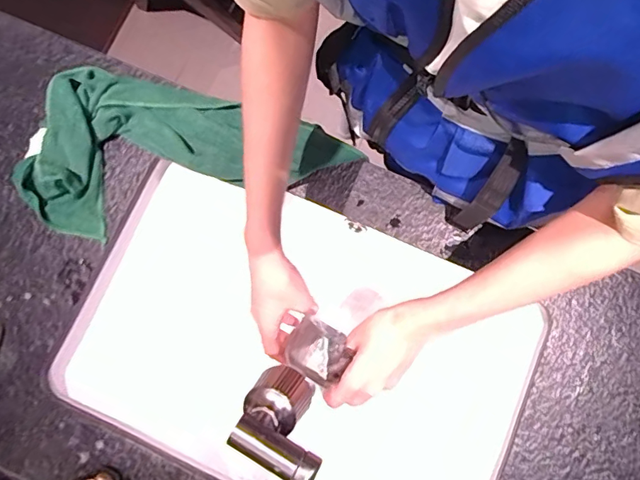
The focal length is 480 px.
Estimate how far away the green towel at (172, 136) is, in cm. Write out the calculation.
Edges: (49, 80), (361, 158)
Physical size ≈ 37.1 cm
Apparent size = √((361 - 49)² + (158 - 80)²) = 322 px
Depth = focal length × physical size / apparent size = 480 × 37.1 / 322 = 55.3 cm
